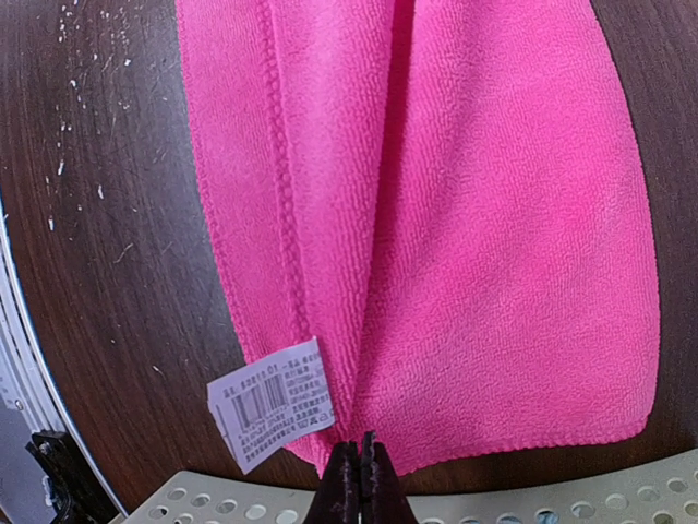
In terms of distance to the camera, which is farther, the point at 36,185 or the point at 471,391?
the point at 36,185

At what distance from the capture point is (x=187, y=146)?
0.133 m

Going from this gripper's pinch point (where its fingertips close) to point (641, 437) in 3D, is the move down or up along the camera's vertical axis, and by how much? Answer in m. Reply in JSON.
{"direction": "down", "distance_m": 0.021}

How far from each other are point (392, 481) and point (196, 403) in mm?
120

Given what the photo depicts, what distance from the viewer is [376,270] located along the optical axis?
0.379ft

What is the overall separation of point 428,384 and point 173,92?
150 mm

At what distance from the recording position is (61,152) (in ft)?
0.496

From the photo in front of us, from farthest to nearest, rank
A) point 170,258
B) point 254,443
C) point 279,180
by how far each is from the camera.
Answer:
point 170,258 → point 279,180 → point 254,443

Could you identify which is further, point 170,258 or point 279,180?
point 170,258

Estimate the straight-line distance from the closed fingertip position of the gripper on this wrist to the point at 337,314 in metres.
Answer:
0.044

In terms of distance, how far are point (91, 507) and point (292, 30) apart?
34.9 cm

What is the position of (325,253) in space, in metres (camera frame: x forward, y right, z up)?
(0.113, -0.009, 0.002)

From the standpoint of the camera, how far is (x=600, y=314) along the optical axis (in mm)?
106

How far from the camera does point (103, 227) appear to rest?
15.0 centimetres

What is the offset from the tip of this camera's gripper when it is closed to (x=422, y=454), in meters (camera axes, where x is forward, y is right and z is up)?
(0.029, 0.023, -0.017)

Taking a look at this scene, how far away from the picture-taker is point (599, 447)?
117mm

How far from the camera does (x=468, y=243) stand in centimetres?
11.2

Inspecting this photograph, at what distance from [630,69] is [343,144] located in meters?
0.106

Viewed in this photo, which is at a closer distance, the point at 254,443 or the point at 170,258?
the point at 254,443

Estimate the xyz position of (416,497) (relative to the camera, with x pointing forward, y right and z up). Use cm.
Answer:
(13.6, 2.7, -10.2)

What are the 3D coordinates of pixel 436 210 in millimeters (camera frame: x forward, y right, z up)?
(111, 25, 15)

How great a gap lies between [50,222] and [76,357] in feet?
0.267

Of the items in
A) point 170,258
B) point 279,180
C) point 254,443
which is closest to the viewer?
point 254,443

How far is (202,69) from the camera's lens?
0.121 metres

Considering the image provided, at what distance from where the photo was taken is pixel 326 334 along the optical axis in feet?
0.379

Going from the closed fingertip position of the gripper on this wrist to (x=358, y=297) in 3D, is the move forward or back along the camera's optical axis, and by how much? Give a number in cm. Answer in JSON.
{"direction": "forward", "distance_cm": 2.1}

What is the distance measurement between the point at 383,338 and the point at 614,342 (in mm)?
83
